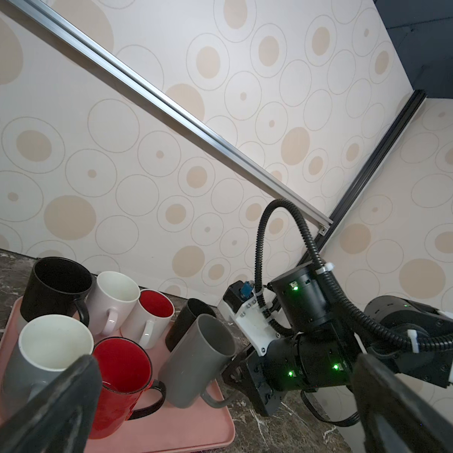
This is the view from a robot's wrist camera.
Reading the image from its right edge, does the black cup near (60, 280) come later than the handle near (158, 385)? Yes.
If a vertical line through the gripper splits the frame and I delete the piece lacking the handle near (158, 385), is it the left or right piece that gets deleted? Right.
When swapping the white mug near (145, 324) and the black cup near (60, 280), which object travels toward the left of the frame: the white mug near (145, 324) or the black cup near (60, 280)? The white mug.
